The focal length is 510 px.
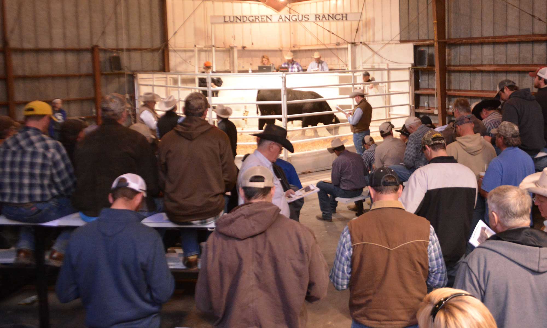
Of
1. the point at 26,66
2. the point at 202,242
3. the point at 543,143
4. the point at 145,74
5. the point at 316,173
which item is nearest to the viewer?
the point at 202,242

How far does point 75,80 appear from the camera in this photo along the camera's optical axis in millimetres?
13500

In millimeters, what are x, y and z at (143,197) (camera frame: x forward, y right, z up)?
(3906, -988, -257)

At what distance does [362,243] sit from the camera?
2602 millimetres

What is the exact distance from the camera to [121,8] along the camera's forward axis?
14266mm

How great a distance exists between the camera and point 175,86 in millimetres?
11523

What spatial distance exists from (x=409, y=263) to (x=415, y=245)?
0.10 m

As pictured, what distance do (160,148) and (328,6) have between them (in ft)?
44.9

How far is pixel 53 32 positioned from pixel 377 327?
41.5ft

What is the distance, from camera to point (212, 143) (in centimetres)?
374

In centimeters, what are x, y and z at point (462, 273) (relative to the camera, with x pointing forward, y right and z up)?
(230, 85, -49)

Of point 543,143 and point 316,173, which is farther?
point 316,173

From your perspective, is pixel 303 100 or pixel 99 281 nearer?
pixel 99 281

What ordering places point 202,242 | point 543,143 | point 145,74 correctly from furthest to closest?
point 145,74 → point 543,143 → point 202,242

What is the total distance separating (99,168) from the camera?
363 centimetres

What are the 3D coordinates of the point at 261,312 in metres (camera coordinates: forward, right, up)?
(2.35, -0.05, -0.68)

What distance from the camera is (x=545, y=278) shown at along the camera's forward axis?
2184 mm

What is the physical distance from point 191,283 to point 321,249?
1.63m

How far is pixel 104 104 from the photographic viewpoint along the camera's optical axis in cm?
366

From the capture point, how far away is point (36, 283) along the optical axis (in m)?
4.10

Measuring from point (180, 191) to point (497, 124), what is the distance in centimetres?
433

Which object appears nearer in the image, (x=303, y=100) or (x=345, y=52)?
(x=303, y=100)

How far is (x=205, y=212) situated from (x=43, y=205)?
1223 millimetres
